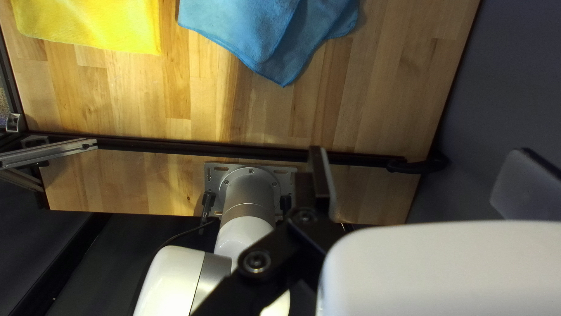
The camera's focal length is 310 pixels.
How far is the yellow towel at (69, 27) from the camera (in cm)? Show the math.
Physical size ≈ 21.2 cm
Opposite edges: (17, 27), (159, 27)
Apparent size = 159 − 17 = 142 px
Depth = focal length × physical size / apparent size = 310 × 21.2 / 142 = 46.3 cm
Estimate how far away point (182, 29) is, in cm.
50.5
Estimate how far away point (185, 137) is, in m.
0.58
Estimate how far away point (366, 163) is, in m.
0.61
